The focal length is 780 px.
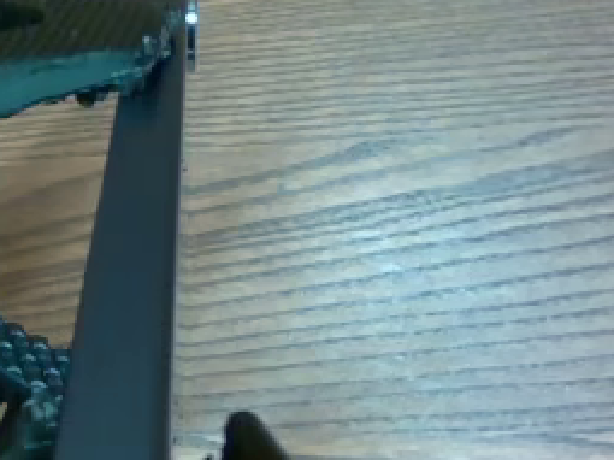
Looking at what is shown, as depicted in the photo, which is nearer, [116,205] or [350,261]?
[116,205]

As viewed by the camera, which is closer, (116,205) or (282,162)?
(116,205)

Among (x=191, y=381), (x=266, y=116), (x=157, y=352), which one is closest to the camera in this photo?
(x=157, y=352)

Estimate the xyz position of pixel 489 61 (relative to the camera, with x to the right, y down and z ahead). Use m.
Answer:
(0.077, -0.073, 0.350)

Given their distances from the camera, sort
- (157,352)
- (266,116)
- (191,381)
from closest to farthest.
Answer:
1. (157,352)
2. (191,381)
3. (266,116)

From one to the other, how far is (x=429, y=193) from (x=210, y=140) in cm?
9.5

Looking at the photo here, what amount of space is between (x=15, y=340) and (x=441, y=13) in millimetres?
261

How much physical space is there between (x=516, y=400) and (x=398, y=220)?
80 millimetres

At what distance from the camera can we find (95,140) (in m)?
0.347

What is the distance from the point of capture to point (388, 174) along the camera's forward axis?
13.39 inches

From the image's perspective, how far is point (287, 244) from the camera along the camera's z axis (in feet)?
1.097

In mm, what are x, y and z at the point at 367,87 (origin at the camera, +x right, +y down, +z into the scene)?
(25, -62, 349)

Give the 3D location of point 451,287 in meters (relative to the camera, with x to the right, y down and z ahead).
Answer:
(0.055, 0.022, 0.329)

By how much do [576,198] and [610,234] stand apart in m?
0.018

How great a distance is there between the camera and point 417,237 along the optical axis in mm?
334

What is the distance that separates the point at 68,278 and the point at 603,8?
0.257 meters

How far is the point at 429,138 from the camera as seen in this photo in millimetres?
343

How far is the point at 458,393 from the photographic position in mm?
320

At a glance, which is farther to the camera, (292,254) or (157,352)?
(292,254)

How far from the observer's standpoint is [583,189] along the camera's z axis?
337mm

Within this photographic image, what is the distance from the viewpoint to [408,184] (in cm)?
33.9

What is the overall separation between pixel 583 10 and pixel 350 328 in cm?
16.9

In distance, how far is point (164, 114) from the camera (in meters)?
0.094
